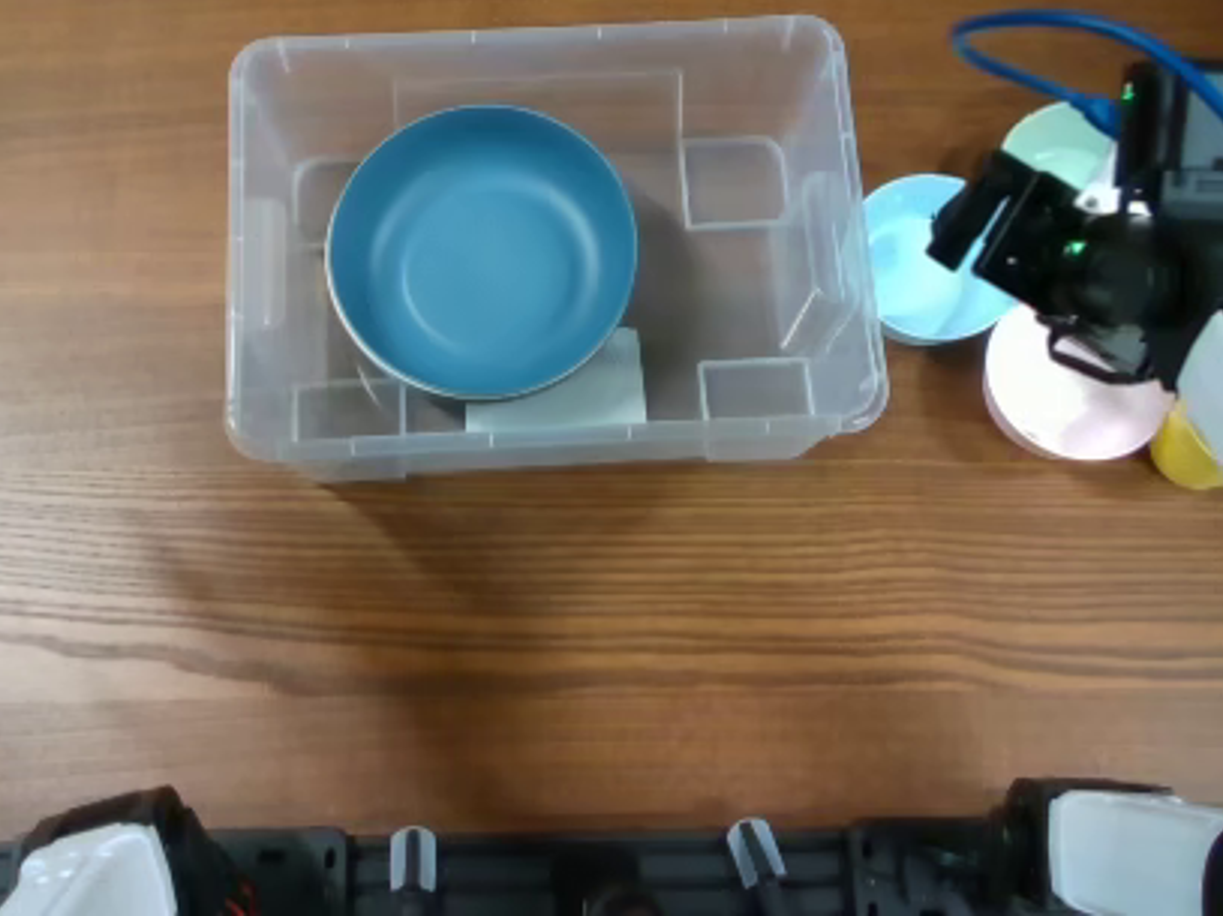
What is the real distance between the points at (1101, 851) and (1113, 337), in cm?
26.7
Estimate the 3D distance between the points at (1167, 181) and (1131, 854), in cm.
29.7
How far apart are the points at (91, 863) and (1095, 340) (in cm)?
57.1
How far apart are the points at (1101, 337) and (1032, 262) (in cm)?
5.8
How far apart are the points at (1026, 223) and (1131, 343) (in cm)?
9.0
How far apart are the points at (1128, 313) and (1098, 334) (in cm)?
16.5
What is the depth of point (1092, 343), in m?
0.74
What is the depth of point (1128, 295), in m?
0.58
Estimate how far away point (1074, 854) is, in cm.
65.7
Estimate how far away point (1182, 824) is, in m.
0.56
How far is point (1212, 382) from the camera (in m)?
0.54
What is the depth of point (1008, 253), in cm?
72.8
